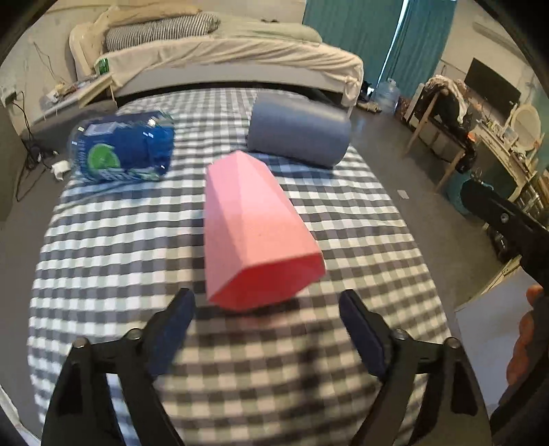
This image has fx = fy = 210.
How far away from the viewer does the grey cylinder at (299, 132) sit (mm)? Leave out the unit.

188

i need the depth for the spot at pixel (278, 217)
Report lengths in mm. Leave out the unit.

104

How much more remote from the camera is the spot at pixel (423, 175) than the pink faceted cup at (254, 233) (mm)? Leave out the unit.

1226

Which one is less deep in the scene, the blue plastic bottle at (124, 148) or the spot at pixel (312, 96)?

blue plastic bottle at (124, 148)

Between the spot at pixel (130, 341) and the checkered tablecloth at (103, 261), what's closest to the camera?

spot at pixel (130, 341)

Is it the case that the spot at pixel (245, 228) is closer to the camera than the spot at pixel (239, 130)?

yep

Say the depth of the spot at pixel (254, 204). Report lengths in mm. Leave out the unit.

108

